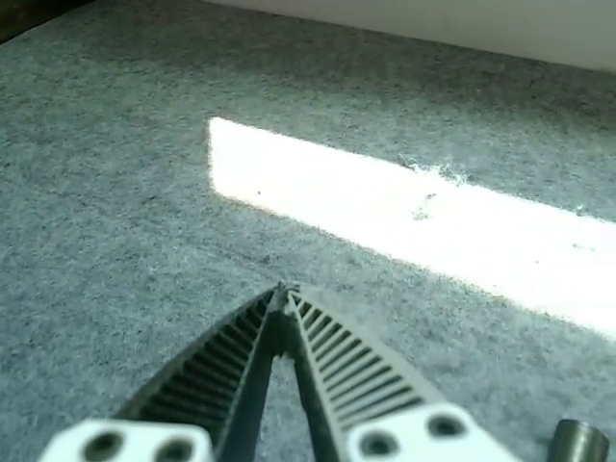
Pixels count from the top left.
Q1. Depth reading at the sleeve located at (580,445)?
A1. approximately 6.2 inches

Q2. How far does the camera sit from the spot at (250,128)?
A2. approximately 12.4 inches

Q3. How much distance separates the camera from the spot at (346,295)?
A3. approximately 8.6 inches

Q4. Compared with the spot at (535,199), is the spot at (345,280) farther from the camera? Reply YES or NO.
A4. NO

